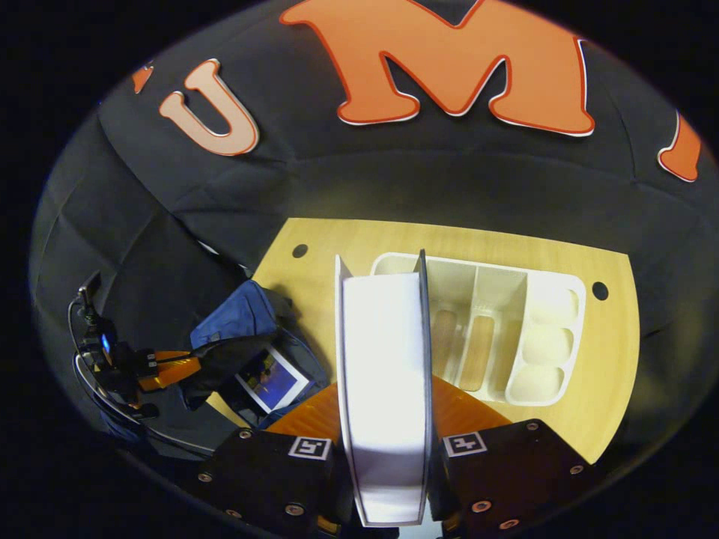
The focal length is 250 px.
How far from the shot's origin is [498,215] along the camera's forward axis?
1.505 feet

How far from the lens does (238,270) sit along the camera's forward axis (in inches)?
40.70

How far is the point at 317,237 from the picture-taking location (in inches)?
29.95

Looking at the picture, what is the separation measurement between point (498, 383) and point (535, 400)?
105 mm

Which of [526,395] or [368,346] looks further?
[526,395]

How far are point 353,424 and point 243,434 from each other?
0.163 feet

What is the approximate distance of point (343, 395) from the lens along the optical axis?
9.3 cm

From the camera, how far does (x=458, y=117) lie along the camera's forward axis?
0.245 metres

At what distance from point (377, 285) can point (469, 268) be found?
288 mm

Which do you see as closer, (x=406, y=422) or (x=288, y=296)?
(x=406, y=422)

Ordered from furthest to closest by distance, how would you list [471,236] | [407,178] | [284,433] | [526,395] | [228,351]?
[471,236]
[407,178]
[228,351]
[526,395]
[284,433]

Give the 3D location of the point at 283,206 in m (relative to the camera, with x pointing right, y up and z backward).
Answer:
(-0.230, 0.212, -0.678)

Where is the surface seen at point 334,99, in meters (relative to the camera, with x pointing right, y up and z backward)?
(-0.044, 0.285, -0.270)

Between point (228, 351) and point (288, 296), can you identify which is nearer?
point (228, 351)

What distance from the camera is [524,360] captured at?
26.1 cm

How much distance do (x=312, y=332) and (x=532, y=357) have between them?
49.1cm

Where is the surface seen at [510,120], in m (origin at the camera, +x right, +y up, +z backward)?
(0.190, 0.225, -0.210)

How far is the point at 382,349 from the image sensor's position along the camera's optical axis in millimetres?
101

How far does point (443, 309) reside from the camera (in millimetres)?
488

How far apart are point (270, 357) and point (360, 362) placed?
495mm

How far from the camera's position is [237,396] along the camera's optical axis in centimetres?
47.9

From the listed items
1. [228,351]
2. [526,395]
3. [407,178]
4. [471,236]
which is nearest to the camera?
[526,395]

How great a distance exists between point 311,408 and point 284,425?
0.020 m
